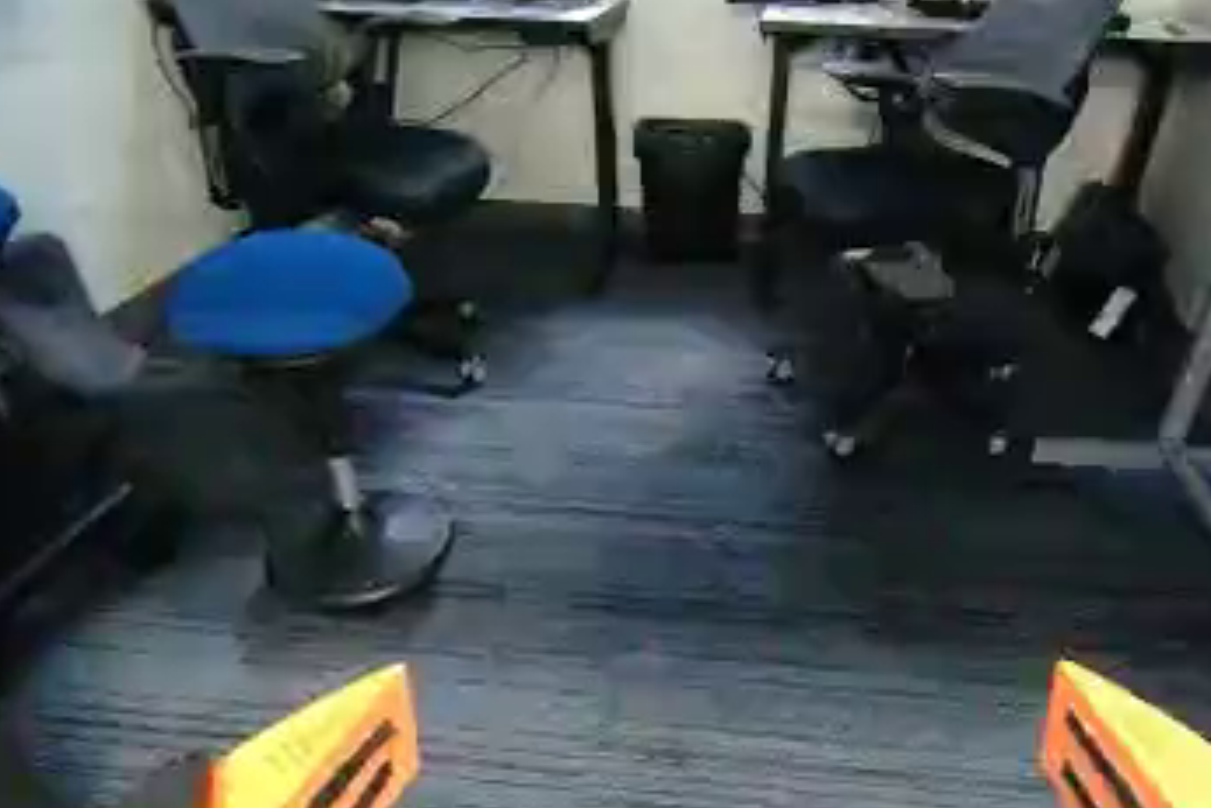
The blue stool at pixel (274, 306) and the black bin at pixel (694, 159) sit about 6 ft from each other.
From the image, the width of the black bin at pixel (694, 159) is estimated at 1 ft.
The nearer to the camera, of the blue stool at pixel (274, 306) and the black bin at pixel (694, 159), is the blue stool.
